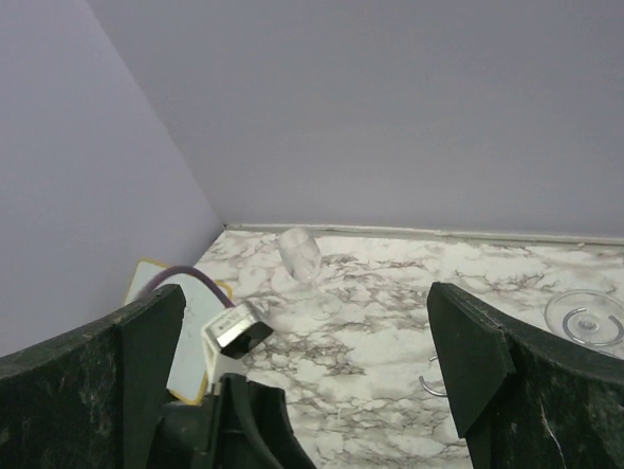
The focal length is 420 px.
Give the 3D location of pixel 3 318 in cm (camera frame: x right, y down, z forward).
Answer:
(-55.4, 15.0, 75.5)

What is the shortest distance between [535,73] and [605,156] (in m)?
0.18

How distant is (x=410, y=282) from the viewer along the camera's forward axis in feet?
2.57

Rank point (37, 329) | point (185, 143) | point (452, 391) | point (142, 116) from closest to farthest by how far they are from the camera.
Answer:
point (452, 391) < point (37, 329) < point (142, 116) < point (185, 143)

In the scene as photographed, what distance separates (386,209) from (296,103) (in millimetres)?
292

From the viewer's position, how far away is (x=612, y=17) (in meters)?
0.52

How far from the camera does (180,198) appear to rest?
3.557 ft

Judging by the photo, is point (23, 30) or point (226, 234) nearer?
point (23, 30)

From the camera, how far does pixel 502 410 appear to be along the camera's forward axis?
0.296 ft

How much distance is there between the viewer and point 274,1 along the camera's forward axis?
699mm

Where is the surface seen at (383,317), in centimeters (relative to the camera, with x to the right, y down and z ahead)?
(12.9, 14.8, 74.3)

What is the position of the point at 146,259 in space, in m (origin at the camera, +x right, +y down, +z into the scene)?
(-0.348, 0.054, 0.884)

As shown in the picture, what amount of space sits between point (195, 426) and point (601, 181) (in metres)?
0.70

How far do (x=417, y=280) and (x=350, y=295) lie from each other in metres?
0.13

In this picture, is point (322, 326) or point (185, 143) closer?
point (322, 326)

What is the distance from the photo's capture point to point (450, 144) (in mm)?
740

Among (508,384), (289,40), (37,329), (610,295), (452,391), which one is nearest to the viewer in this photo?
(508,384)

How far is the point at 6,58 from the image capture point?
745 mm

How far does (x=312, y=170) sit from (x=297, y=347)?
1.263 ft

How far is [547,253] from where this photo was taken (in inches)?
28.81

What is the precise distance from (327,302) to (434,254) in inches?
9.15

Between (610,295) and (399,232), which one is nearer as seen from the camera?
(610,295)

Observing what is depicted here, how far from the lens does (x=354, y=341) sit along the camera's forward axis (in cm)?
72.2
